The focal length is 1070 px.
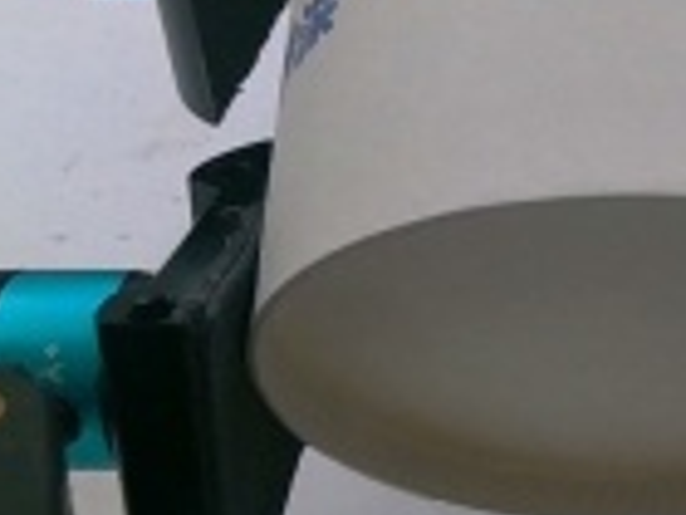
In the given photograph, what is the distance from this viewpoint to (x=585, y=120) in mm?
64

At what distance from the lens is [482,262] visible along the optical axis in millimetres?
69

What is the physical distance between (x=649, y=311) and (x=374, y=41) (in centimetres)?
2.7

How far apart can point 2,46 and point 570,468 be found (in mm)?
440

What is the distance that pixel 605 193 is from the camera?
0.062 m

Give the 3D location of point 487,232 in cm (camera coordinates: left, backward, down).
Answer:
(-0.9, -6.7, -0.2)

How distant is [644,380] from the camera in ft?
0.256

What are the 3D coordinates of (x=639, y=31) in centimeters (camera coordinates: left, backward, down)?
(-1.9, -6.5, -1.4)

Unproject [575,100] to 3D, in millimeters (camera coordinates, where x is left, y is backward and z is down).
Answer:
(-15, -65, -10)

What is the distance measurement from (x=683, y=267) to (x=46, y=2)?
0.505 m

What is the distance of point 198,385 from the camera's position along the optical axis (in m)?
0.082

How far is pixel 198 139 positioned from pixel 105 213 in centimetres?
6.2

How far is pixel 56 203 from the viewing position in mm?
379

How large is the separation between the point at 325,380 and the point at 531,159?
27 millimetres

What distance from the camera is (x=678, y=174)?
0.202 ft

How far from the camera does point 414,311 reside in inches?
2.94

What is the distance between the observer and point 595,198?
63 mm
